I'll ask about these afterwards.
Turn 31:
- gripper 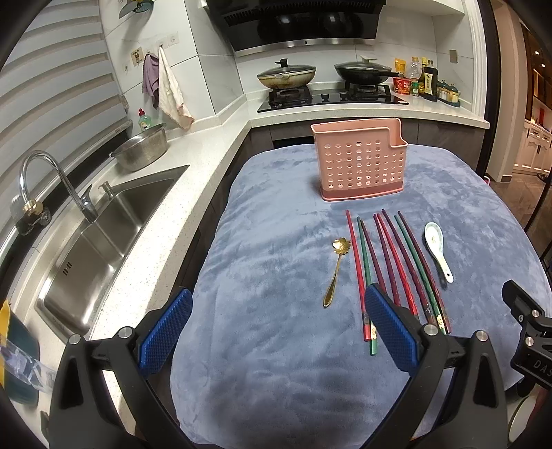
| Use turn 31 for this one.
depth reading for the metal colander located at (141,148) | 0.648 m |
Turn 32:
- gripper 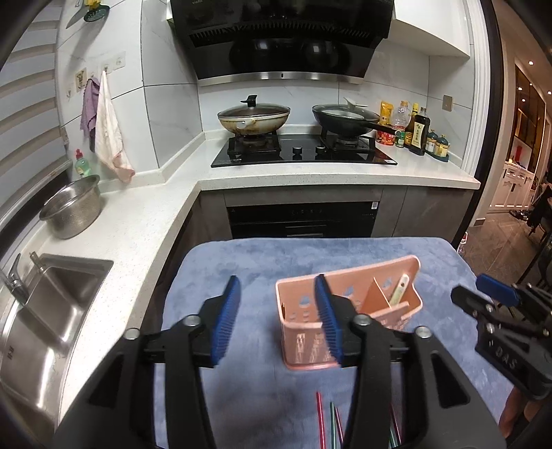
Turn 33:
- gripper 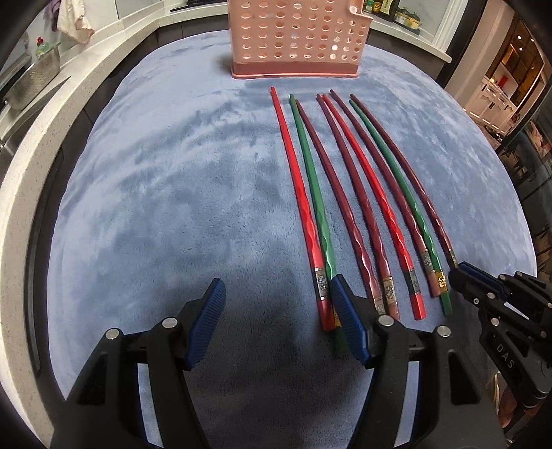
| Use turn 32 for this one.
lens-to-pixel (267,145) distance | 0.890 m |
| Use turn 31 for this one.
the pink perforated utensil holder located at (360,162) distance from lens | 0.359 m |
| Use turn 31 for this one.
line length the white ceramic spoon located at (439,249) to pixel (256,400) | 0.339 m |
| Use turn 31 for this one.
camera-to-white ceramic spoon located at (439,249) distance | 0.268 m |
